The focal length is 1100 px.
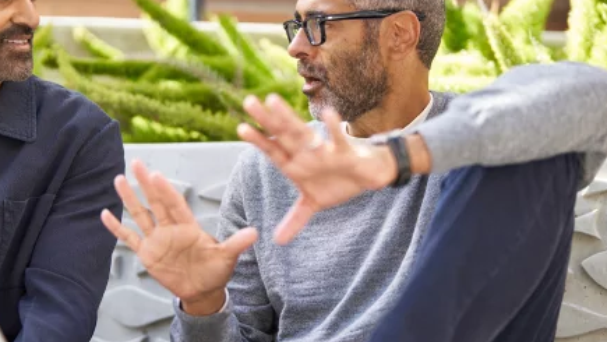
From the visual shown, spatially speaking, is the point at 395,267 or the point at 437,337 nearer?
the point at 437,337

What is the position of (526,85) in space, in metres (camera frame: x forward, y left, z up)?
(1.50, -0.30, 0.12)

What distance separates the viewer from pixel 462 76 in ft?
9.11

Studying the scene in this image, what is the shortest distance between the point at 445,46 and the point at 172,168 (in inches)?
40.6

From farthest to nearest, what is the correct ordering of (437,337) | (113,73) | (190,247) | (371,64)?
(113,73)
(371,64)
(190,247)
(437,337)

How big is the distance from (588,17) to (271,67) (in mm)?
868

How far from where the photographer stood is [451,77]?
2719mm

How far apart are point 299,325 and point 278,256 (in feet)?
0.43

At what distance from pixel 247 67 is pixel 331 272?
123cm

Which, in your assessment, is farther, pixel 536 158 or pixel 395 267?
pixel 395 267

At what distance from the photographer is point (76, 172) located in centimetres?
192

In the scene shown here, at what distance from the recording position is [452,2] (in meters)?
3.09

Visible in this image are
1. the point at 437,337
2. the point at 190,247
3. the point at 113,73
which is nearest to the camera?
the point at 437,337

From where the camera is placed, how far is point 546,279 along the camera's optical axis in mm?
1553

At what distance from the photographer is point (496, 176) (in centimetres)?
147

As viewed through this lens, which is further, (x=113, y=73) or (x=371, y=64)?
(x=113, y=73)

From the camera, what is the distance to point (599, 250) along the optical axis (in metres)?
2.28

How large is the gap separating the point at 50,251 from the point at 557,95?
0.88 meters

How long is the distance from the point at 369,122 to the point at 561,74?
2.00 ft

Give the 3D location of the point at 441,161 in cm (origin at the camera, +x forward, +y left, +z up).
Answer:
(141, -18, 1)

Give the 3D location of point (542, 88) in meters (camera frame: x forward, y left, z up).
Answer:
(1.49, -0.32, 0.11)

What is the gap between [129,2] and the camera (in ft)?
13.3

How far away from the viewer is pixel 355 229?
1.92 metres
